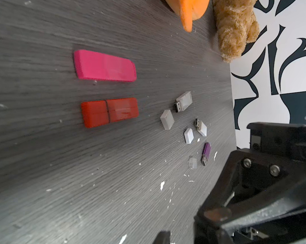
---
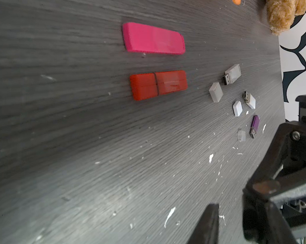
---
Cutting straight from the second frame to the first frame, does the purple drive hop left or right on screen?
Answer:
left
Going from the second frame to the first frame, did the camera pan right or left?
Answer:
right
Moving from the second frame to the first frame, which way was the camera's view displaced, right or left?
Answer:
right
